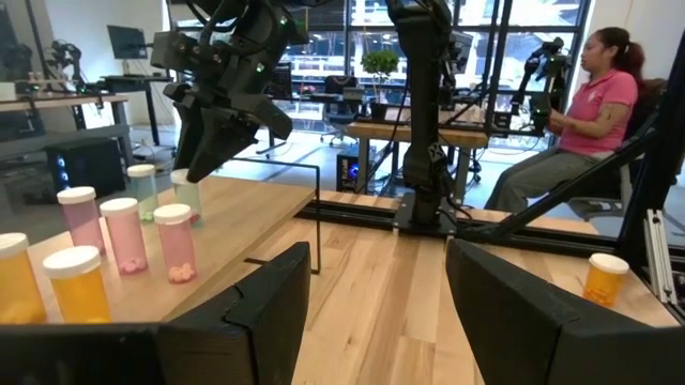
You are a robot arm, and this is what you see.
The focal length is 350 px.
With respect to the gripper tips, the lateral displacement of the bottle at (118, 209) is 20cm left.
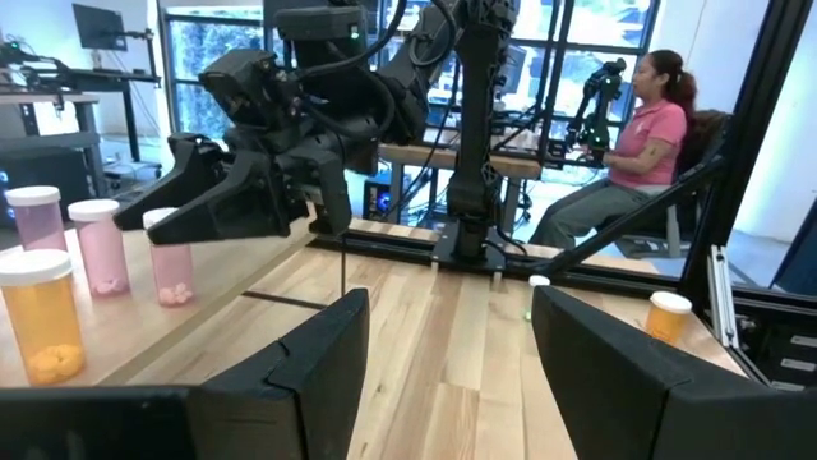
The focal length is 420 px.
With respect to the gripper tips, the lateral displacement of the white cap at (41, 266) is 18cm left.
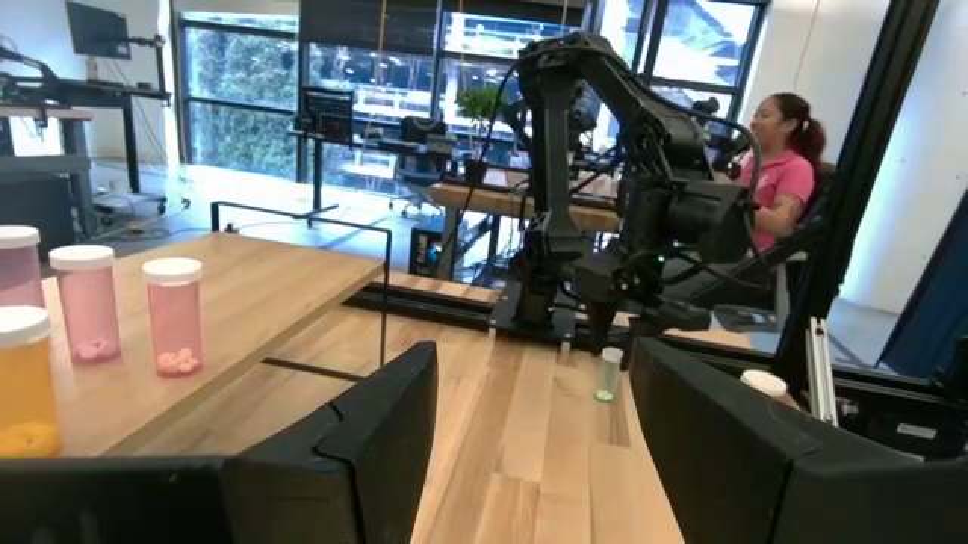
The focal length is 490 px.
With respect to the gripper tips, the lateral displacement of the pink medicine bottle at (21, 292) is 28cm left.
